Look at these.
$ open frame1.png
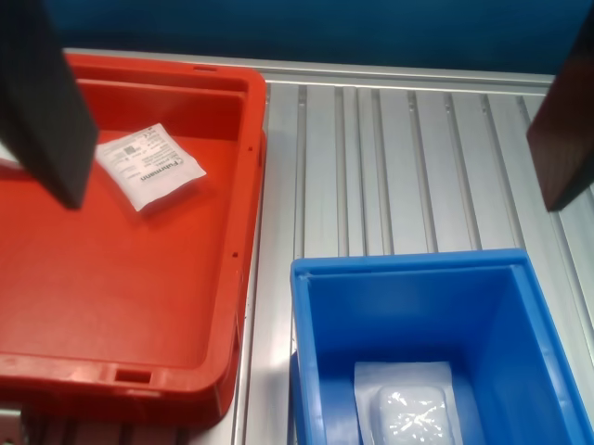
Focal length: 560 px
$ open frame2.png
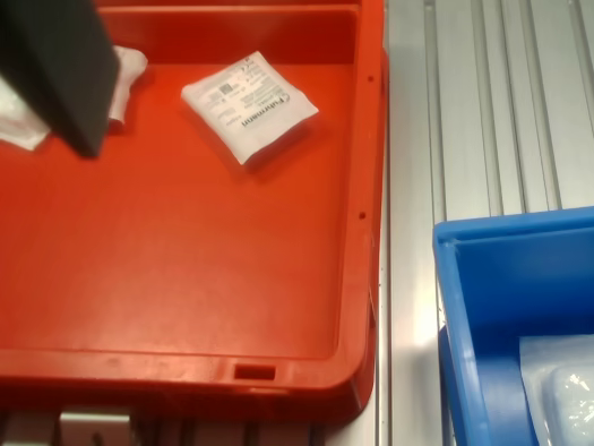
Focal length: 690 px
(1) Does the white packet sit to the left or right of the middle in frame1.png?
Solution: left
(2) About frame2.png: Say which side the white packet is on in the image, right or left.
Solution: right
